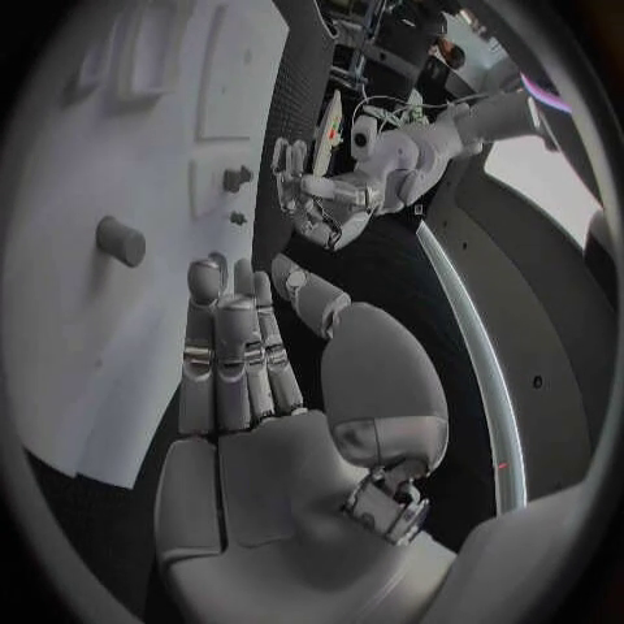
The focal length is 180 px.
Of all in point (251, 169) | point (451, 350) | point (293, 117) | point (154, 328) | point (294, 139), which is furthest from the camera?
point (451, 350)

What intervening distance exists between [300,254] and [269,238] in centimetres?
87.1

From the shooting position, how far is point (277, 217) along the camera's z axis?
48.5 centimetres

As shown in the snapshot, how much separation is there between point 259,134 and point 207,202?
0.134 metres

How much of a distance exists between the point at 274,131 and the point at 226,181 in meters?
0.174

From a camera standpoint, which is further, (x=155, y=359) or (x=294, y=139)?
(x=294, y=139)

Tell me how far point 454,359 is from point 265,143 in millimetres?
1727

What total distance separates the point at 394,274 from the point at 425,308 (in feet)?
1.346

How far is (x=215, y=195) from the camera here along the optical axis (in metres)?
0.176

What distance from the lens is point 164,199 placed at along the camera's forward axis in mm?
109

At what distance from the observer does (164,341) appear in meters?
0.159

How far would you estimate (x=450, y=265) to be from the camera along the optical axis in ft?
5.900

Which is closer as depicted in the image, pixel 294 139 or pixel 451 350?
pixel 294 139

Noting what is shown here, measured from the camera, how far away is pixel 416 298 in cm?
149.8

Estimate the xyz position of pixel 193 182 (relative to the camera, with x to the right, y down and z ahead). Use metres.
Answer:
(-0.115, -0.103, 0.134)

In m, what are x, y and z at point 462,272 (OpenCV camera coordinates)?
(1.842, -0.370, 1.573)

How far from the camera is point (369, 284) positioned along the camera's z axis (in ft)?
4.505

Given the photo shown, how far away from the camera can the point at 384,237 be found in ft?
6.877

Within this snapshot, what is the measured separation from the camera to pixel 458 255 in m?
1.669

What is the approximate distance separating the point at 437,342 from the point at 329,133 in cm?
161.3

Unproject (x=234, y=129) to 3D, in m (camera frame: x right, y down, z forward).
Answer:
(-0.087, -0.174, 0.154)

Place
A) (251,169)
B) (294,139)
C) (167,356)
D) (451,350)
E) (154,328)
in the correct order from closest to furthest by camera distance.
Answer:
(154,328), (167,356), (251,169), (294,139), (451,350)

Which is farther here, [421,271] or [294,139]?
[421,271]
